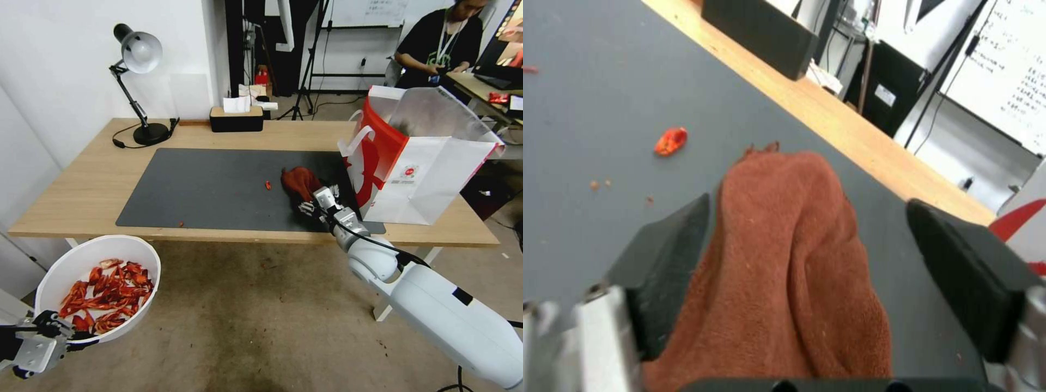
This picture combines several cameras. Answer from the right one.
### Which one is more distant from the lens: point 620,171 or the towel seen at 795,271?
Point 620,171

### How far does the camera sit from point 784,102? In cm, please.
Approx. 42.0 cm

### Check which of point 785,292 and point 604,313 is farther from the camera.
Point 785,292

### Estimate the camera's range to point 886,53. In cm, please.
Approx. 221.1 cm

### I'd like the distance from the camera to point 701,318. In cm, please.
Approx. 12.0 cm

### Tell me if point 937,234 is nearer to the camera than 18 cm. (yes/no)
Yes

